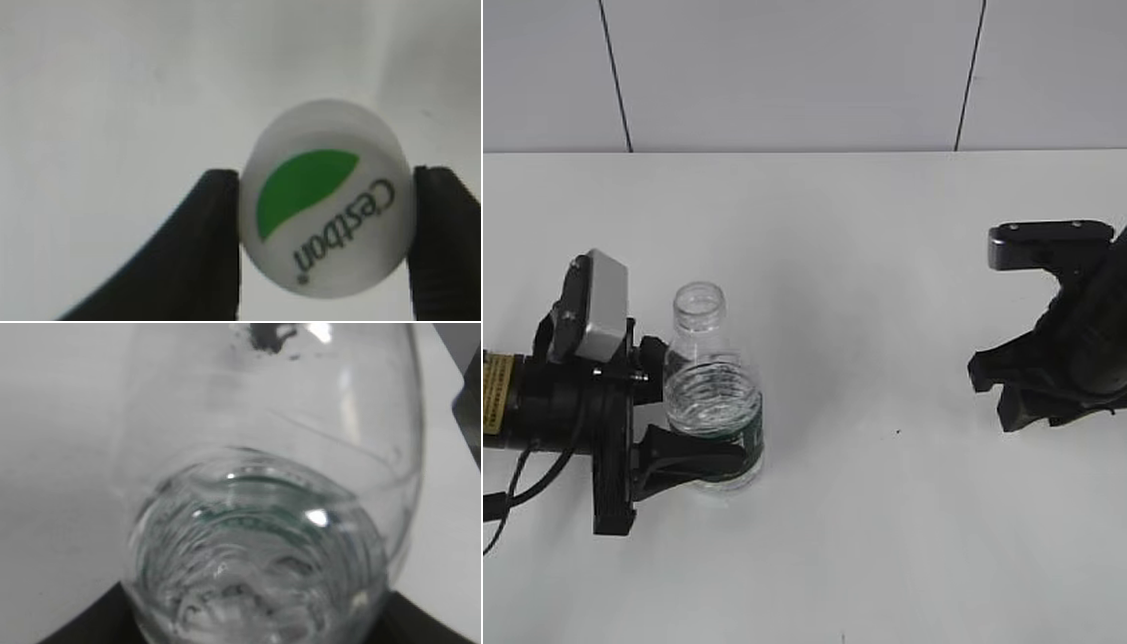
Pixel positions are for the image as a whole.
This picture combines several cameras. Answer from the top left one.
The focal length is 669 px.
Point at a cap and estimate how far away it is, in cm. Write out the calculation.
Location: (325, 194)
Endpoints: (239, 198), (413, 198)
Size in the image = 413 − 239 = 174 px
Physical size ≈ 2.7 cm
Distance from the camera = focal length × physical size / size in the image = 669 × 2.7 / 174 = 10.4 cm
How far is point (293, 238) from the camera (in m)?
0.104
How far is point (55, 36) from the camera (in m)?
0.137
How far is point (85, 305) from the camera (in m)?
0.078
